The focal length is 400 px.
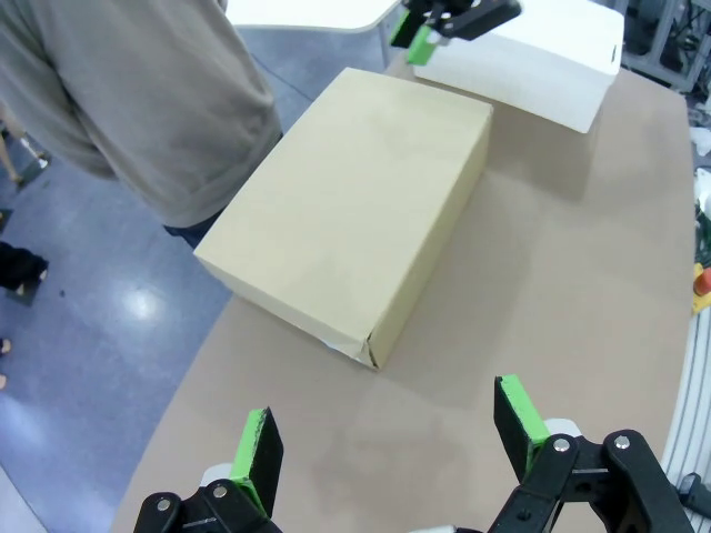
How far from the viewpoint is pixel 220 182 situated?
1.968ft

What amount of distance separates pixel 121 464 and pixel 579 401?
1.592m

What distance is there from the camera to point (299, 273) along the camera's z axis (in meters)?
0.386

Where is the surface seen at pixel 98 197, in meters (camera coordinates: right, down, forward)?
(-1.509, -0.523, 1.903)

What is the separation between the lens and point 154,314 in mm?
1546

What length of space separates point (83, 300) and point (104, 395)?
52.2 cm

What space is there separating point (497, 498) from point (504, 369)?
0.492ft

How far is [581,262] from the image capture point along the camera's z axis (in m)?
0.488

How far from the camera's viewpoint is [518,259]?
500mm

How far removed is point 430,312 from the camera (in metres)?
0.484

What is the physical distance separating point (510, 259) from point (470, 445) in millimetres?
242

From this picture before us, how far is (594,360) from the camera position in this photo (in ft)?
1.421

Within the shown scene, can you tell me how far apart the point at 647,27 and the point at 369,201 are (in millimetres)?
2481

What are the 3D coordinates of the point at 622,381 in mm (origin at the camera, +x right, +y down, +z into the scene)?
(320, 114, 416)

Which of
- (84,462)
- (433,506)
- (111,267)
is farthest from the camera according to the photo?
(111,267)

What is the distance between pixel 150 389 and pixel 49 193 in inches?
66.85

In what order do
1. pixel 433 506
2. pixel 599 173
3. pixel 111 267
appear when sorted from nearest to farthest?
pixel 433 506 < pixel 599 173 < pixel 111 267

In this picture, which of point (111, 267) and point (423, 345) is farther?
point (111, 267)

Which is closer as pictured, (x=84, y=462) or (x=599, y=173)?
(x=599, y=173)

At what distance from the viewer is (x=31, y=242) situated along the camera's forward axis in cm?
185.2

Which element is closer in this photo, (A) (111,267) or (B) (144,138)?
(B) (144,138)

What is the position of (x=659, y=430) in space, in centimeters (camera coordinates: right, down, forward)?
(36.7, 17.5, 38.1)

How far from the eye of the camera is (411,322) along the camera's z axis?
48.2cm
